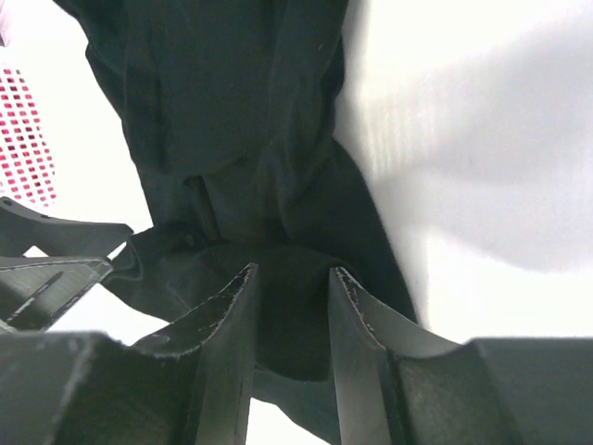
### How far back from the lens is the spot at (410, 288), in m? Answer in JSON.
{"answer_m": 0.181}

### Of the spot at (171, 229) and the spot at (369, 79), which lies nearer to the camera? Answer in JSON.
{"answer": "spot at (369, 79)"}

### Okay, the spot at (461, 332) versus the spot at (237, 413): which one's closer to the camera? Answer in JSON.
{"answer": "spot at (237, 413)"}

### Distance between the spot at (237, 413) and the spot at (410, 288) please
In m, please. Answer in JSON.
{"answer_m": 0.114}

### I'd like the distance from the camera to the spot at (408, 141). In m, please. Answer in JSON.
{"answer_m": 0.160}

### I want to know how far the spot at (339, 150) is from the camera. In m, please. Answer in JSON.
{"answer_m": 0.178}

